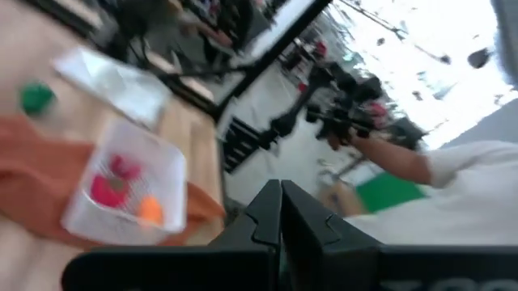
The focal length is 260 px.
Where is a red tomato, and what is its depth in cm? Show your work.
Pixel: (110, 188)
Edge pixels: (92, 188), (127, 195)
Size in the image = √((127 - 92)² + (195 - 188)²) = 36 px
Actual size ≈ 5.3 cm
Depth = focal length × actual size / size in the image = 260 × 5.3 / 36 = 38.3 cm
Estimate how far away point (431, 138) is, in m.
3.85
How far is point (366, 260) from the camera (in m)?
0.04
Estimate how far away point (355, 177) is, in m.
4.53
